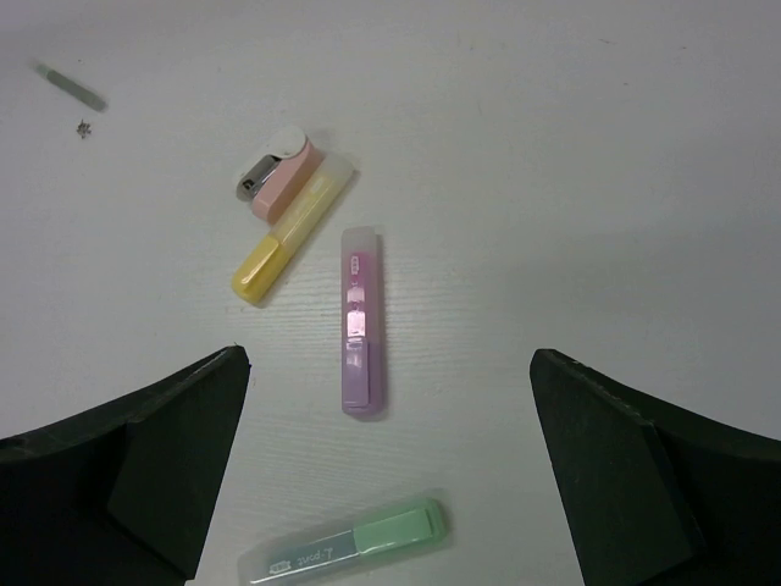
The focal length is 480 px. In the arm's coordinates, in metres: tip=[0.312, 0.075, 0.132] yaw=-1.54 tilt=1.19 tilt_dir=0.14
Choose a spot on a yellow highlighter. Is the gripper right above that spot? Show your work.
Yellow highlighter: at (259, 271)
Where the gripper would land: (450, 400)
Error right in the image: about -0.119 m
Error up in the image: about 0.084 m
Image right, in the arm's axes = (cos(yaw), sin(yaw)) = (cos(-1.54), sin(-1.54)) = (0.031, -1.000)
Image up, in the arm's axes = (-sin(yaw), cos(yaw)) = (1.000, 0.031)
Move = error right * image right + error up * image up = -0.119 * (0.031, -1.000) + 0.084 * (1.000, 0.031) = (0.080, 0.122) m
Target = tip + move = (0.312, 0.075) + (0.080, 0.122) = (0.392, 0.197) m
Distance to move = sqrt(0.080^2 + 0.122^2) = 0.146 m
Lined up (within 0.02 m)? 0.146 >= 0.02, so no
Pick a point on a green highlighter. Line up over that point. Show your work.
Green highlighter: at (410, 525)
Where the gripper would land: (450, 400)
Error right in the image: about -0.021 m
Error up in the image: about -0.063 m
Image right, in the arm's axes = (cos(yaw), sin(yaw)) = (cos(-1.54), sin(-1.54)) = (0.031, -1.000)
Image up, in the arm's axes = (-sin(yaw), cos(yaw)) = (1.000, 0.031)
Move = error right * image right + error up * image up = -0.021 * (0.031, -1.000) + (-0.063) * (1.000, 0.031) = (-0.064, 0.019) m
Target = tip + move = (0.312, 0.075) + (-0.064, 0.019) = (0.248, 0.094) m
Distance to move = sqrt((-0.064)^2 + 0.019^2) = 0.067 m
Lined up before the move (within 0.02 m)? 0.067 >= 0.02, so no
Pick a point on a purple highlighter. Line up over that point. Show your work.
Purple highlighter: at (361, 385)
Where the gripper would land: (450, 400)
Error right in the image: about -0.049 m
Error up in the image: about 0.009 m
Image right, in the arm's axes = (cos(yaw), sin(yaw)) = (cos(-1.54), sin(-1.54)) = (0.031, -1.000)
Image up, in the arm's axes = (-sin(yaw), cos(yaw)) = (1.000, 0.031)
Move = error right * image right + error up * image up = -0.049 * (0.031, -1.000) + 0.009 * (1.000, 0.031) = (0.007, 0.049) m
Target = tip + move = (0.312, 0.075) + (0.007, 0.049) = (0.319, 0.124) m
Distance to move = sqrt(0.007^2 + 0.049^2) = 0.049 m
Lined up before the move (within 0.02 m)? 0.049 >= 0.02, so no
